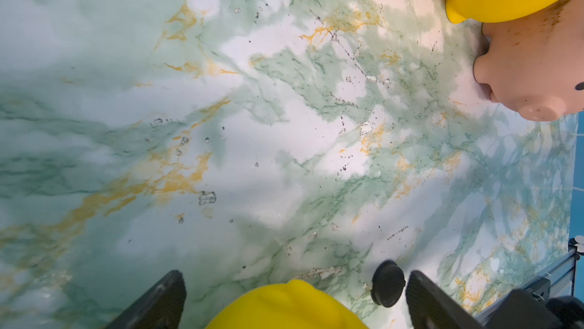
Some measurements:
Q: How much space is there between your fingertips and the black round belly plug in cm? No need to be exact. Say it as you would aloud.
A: fourteen centimetres
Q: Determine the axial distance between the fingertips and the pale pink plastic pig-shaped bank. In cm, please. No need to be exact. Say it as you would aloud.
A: fifteen centimetres
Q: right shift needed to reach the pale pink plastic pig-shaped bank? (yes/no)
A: yes
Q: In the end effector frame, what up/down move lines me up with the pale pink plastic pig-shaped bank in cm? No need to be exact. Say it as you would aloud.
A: six centimetres up
